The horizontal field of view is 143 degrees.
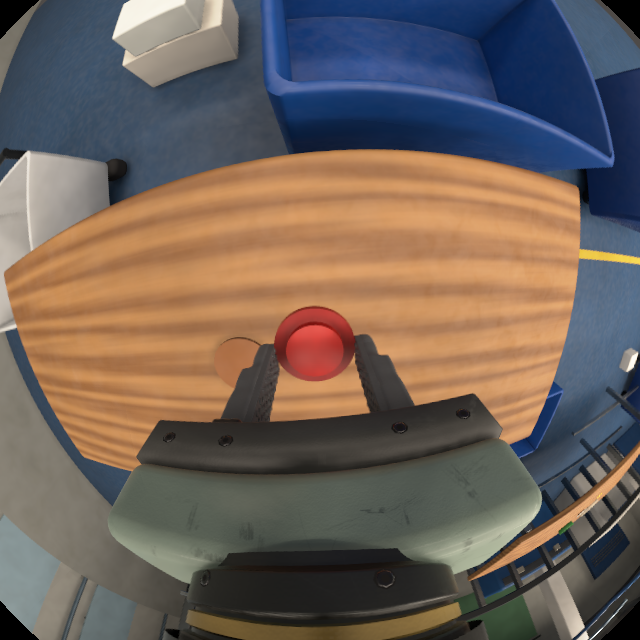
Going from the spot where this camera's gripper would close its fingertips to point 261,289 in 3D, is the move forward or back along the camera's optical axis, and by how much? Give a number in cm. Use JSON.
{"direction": "forward", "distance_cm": 12.9}

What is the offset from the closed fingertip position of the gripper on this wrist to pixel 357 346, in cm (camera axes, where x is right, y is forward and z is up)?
(2.4, -1.6, 0.6)

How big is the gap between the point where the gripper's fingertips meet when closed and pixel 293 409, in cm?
22.2

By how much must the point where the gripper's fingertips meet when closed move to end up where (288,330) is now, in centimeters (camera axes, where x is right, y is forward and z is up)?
(-1.6, -1.1, 1.5)

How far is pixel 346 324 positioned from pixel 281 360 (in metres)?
0.046

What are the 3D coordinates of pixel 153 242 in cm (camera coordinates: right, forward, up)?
(-20.9, 26.6, 9.7)

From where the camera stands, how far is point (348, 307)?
302mm

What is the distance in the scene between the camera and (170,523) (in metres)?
0.038

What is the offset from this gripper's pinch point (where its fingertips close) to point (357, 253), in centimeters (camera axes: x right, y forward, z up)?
(4.5, 11.8, 9.6)

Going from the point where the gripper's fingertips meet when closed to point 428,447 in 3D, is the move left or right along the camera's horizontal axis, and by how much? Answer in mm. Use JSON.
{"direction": "right", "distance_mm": 31}

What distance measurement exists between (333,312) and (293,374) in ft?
0.160

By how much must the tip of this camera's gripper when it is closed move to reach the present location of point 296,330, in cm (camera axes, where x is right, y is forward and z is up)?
(-1.1, -1.6, 1.5)

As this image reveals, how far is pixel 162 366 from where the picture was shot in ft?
1.070

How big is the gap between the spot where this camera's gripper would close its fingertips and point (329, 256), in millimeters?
150

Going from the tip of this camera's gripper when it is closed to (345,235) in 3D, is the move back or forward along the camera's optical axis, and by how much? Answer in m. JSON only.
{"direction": "forward", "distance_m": 0.110}

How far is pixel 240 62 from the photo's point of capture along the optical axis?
69.0 cm

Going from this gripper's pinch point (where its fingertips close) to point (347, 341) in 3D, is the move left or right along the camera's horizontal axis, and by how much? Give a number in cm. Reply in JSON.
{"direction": "right", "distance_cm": 1.9}

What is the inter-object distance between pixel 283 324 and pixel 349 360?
47 mm

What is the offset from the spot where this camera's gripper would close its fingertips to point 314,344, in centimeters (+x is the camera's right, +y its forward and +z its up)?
(0.0, -1.6, 0.7)

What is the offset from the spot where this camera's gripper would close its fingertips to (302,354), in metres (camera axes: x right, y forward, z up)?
(-0.008, -0.014, 0.001)
